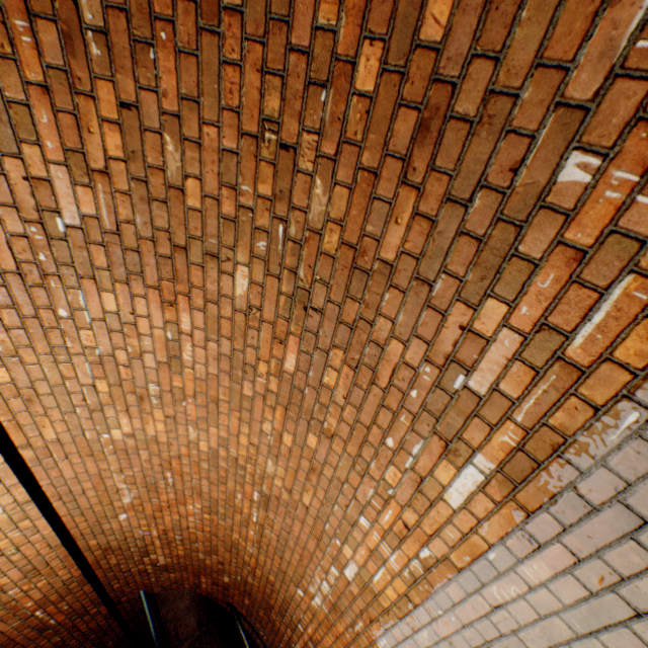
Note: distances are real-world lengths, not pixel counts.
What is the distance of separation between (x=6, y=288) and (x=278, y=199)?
5.58 feet

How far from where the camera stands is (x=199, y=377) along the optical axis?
237 centimetres

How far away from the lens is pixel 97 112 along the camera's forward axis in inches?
56.9

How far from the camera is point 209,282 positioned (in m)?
1.89

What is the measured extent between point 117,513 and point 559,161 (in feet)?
15.6

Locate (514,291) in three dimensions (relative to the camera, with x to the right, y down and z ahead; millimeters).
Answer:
(636, -110, 1080)

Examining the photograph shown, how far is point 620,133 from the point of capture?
803 millimetres

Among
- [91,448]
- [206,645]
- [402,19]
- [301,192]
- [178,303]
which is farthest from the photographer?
[206,645]

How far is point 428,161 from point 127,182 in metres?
1.44

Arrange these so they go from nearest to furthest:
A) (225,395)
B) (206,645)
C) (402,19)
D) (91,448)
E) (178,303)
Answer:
1. (402,19)
2. (178,303)
3. (225,395)
4. (91,448)
5. (206,645)

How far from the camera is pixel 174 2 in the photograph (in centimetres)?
121

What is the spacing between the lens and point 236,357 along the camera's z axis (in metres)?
2.17

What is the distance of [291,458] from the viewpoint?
2480 millimetres

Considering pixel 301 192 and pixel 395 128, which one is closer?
pixel 395 128

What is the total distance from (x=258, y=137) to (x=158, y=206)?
67 centimetres

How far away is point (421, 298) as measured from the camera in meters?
1.33

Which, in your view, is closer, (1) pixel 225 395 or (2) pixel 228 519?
(1) pixel 225 395

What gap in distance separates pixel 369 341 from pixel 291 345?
1.74 ft

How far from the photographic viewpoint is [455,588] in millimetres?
1687

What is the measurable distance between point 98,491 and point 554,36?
14.7 feet

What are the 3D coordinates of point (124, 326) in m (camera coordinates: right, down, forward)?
(-1.32, 0.02, 2.14)

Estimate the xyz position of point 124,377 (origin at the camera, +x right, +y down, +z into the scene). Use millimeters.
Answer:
(-1495, 397, 2422)

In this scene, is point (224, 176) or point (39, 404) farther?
point (39, 404)
